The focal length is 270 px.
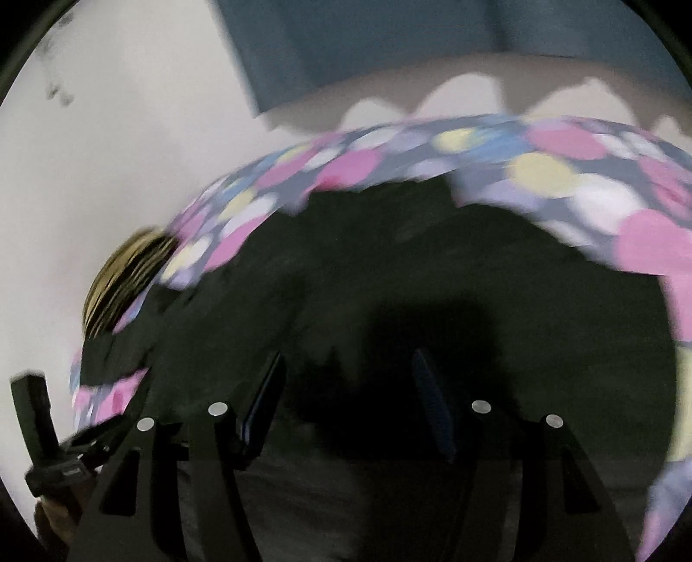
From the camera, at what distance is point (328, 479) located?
14.1 centimetres

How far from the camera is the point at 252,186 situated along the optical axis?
1.892 ft

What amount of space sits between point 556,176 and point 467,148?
0.495 feet

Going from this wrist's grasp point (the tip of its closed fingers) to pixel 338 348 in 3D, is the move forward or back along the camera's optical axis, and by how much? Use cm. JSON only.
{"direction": "forward", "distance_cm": 7.6}

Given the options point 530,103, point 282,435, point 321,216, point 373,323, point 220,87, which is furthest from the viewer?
point 220,87

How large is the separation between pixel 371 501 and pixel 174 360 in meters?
0.25

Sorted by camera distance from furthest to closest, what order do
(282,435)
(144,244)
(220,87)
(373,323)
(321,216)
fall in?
(220,87)
(144,244)
(321,216)
(373,323)
(282,435)

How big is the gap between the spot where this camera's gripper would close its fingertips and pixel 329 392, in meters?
0.06

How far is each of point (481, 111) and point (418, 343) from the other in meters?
0.62

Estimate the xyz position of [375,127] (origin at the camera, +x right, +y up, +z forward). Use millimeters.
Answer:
(62, 374, 534)

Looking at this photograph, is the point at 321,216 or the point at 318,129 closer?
the point at 321,216

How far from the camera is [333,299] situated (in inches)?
9.51

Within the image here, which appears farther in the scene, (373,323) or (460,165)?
(460,165)

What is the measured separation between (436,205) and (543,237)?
0.11m

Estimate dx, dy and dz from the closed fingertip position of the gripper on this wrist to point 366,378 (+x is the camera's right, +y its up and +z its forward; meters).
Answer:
(0.012, -0.025, 0.049)

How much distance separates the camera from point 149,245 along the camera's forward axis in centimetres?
53.1

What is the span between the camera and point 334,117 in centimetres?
63.9

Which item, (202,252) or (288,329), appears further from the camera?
(202,252)

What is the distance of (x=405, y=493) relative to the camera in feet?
0.39

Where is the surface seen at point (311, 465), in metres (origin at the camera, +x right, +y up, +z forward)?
(-0.025, -0.117, 0.150)

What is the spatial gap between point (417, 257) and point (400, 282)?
0.100ft

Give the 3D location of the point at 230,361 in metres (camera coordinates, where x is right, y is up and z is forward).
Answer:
(-0.111, -0.067, 0.229)

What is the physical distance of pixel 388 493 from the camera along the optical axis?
123mm

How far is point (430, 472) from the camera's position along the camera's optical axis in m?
0.12

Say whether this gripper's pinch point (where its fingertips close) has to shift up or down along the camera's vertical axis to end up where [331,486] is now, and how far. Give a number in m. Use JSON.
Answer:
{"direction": "down", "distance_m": 0.088}

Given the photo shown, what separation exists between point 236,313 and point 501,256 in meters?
0.26

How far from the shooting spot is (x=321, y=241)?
0.29m
